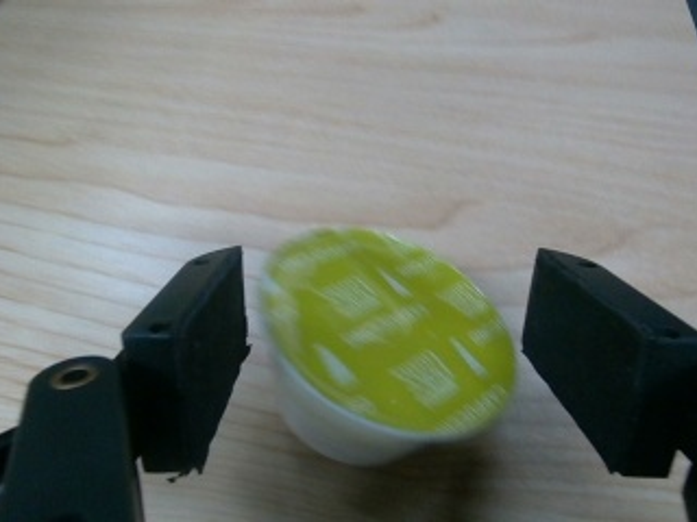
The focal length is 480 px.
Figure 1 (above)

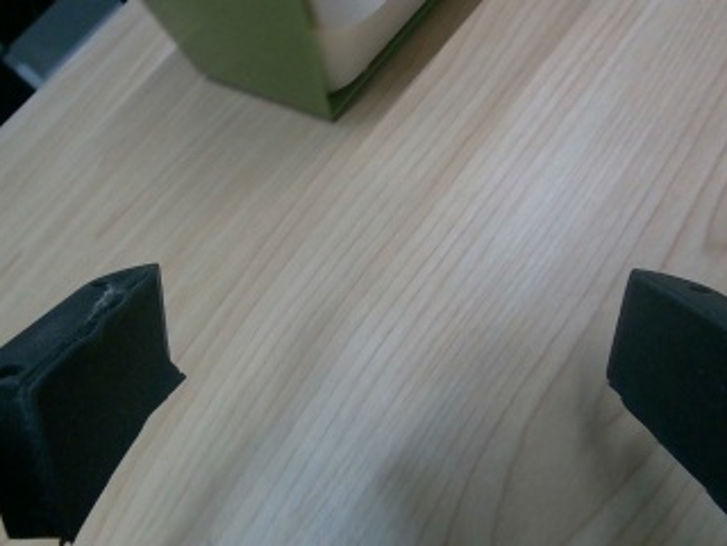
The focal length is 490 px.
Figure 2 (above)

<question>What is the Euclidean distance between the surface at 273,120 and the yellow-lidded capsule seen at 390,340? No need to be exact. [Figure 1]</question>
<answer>About 0.12 m.</answer>
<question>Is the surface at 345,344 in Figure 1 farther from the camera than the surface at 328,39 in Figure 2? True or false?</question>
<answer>False.</answer>
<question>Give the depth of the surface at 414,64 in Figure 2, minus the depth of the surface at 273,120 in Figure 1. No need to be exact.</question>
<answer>0.04 m.</answer>
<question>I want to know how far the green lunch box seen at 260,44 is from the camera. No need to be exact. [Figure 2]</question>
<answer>About 0.19 m.</answer>
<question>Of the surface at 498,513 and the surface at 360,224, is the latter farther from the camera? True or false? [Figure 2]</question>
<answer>True.</answer>
